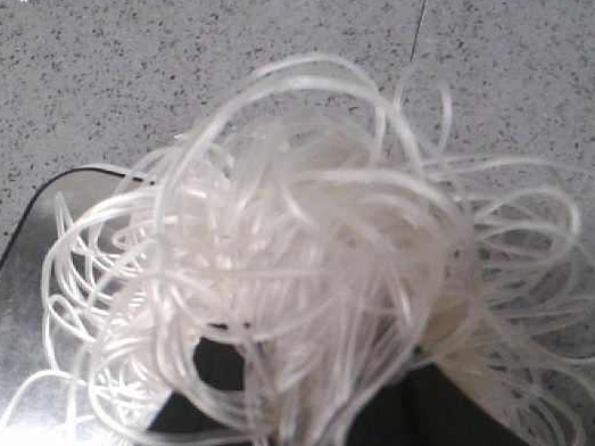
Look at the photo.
### I want to know how far the vermicelli at [315, 248] is from the spot at [35, 413]. I need it in centimeters.
Around 12.5 centimetres.

### I want to know how far the spot at [505, 269] is from the spot at [108, 259]. I need it in centimeters.
Around 14.4 centimetres.

### I want to know how far the spot at [307, 212] is from the spot at [577, 133]. I need it in centimeters.
Around 17.3 centimetres.

### I want to know how far the spot at [445, 346] is from the spot at [98, 346]. I need it in centimeters.
Around 9.0 centimetres.

### Please compare the vermicelli at [315, 248] and the spot at [98, 346] and say which is nearer to the camera.
The vermicelli at [315, 248].

### the depth at the spot at [505, 269], in centimeters?
Around 21.4 centimetres.

### distance camera the spot at [108, 259]
I need it in centimeters.
Around 18.5 centimetres.

